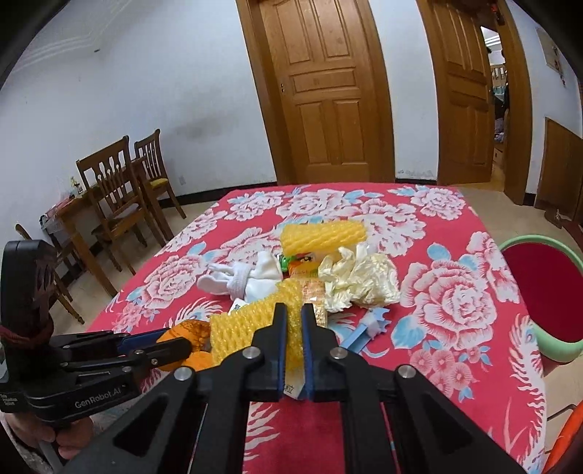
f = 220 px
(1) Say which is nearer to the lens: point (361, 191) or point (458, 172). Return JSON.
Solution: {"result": "point (361, 191)"}
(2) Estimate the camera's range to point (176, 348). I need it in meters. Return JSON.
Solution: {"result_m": 0.15}
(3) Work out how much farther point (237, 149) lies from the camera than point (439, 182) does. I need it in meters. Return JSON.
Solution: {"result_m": 0.35}
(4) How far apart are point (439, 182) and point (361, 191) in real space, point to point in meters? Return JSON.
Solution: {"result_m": 1.50}
